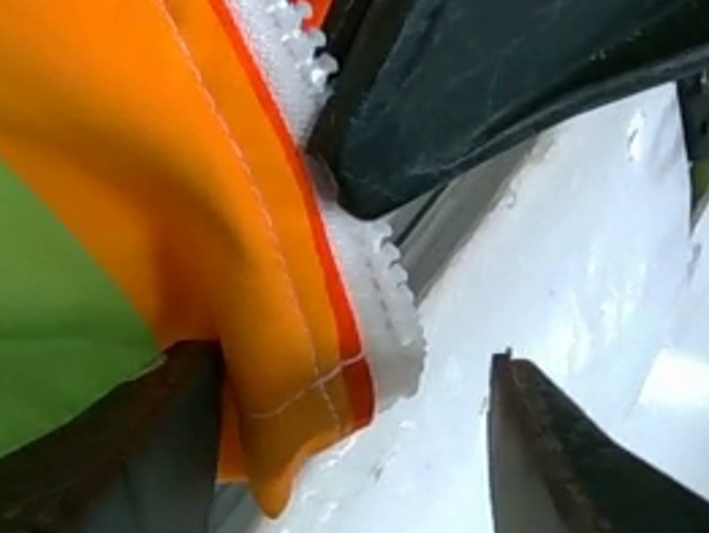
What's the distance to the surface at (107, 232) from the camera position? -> Looks like 13.4 cm.
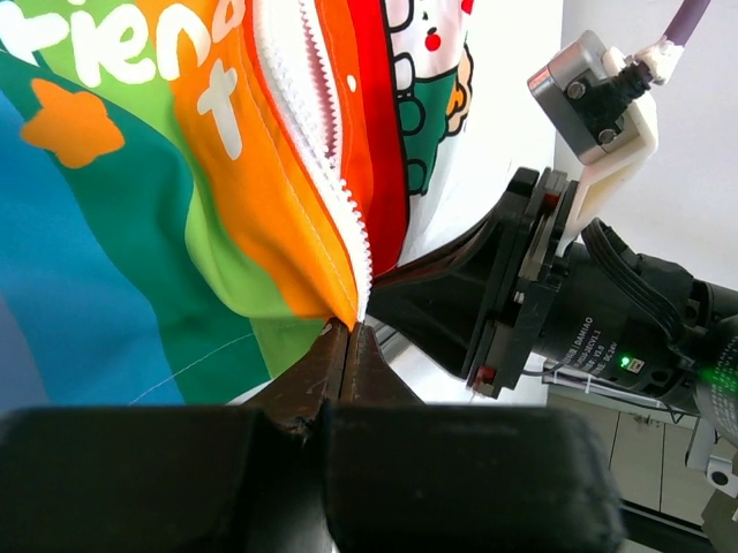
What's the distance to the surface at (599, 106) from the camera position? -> Looks like 15.6 cm.
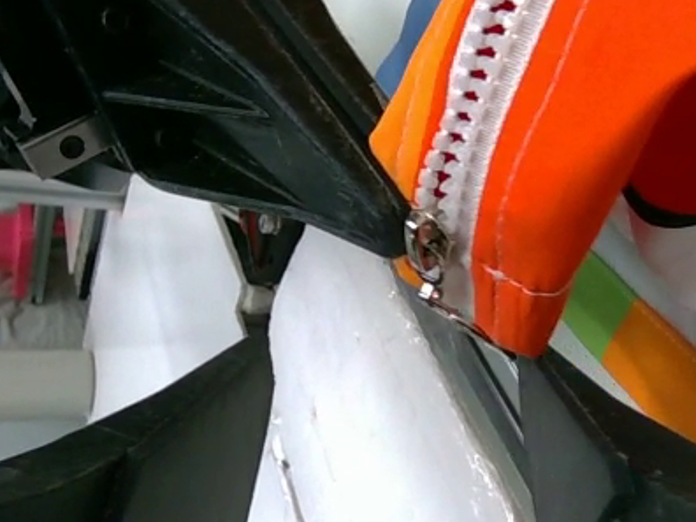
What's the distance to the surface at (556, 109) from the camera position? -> Looks like 9.5 cm.
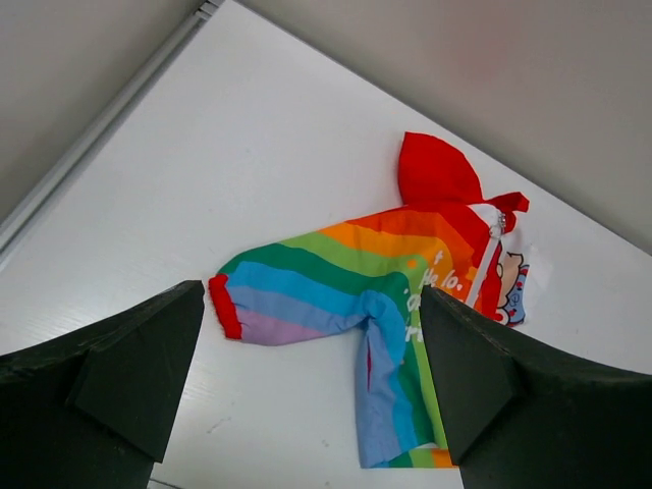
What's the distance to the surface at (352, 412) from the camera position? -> Looks like 48.7 cm.
